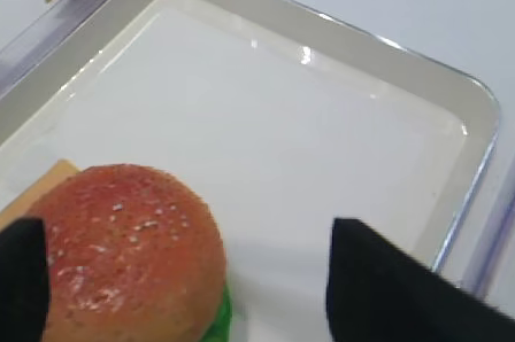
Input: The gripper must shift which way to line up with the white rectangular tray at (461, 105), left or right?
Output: Right!
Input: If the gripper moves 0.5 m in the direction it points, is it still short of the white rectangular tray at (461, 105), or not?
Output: Nope.
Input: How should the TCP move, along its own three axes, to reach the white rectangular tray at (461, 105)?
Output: 0.169 m right; 0.041 m down; 0.224 m forward.
